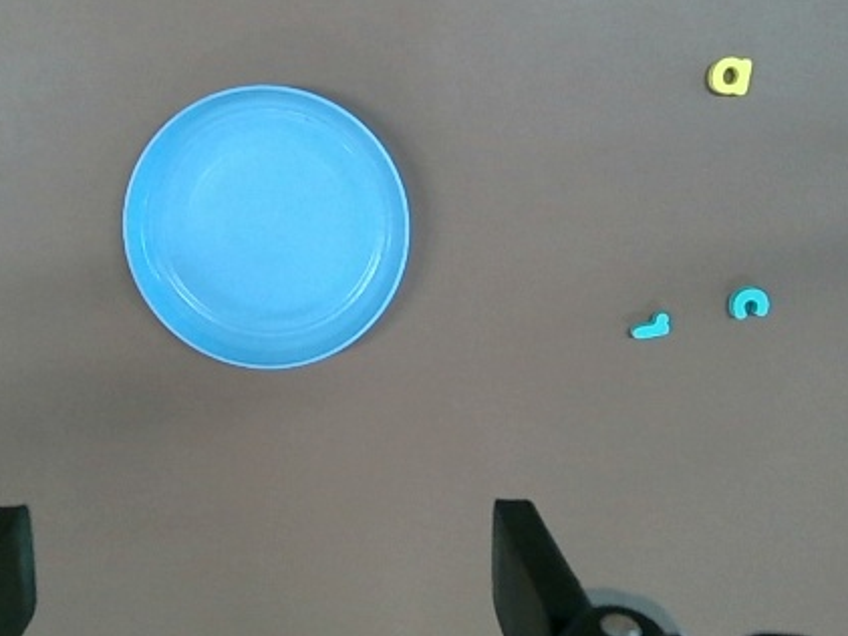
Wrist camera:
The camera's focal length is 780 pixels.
Please state the horizontal and vertical adjustment that aligns the gripper's axis with the blue plate located at (266, 208). Measure in cm.
2.5 cm left and 4.1 cm up.
How much farther forward along the gripper's pointing direction is the blue plate located at (266, 208) than the fingertips? Measure in cm.
39.0 cm.
